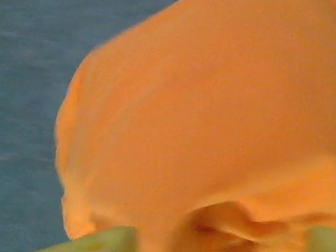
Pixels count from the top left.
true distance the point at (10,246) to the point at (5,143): 4.8 inches
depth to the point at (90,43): 17.9 inches
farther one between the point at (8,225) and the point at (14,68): the point at (14,68)
